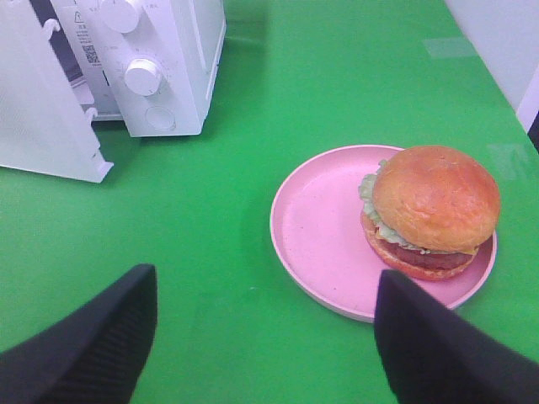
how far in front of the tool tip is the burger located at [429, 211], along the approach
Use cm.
20.2
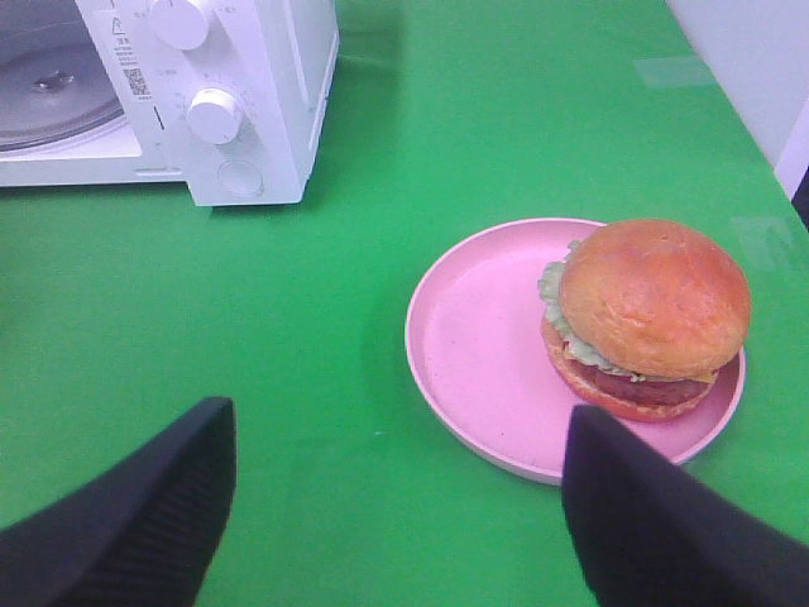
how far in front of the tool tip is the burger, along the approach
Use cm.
20.2
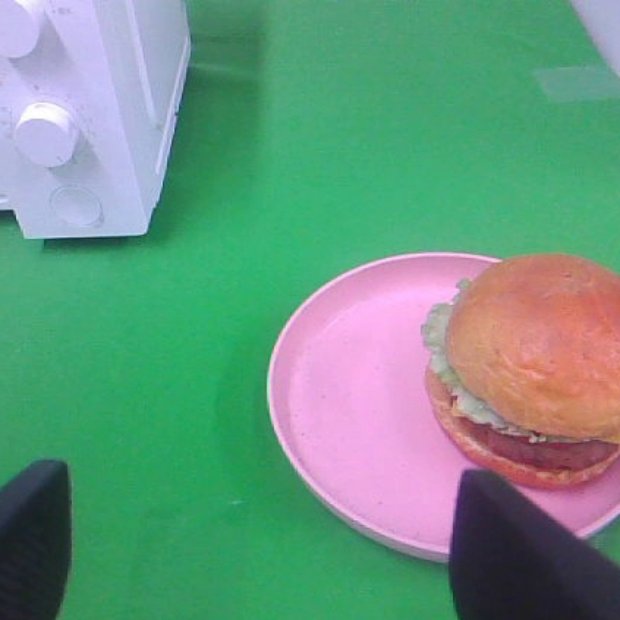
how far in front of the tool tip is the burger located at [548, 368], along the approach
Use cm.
20.2
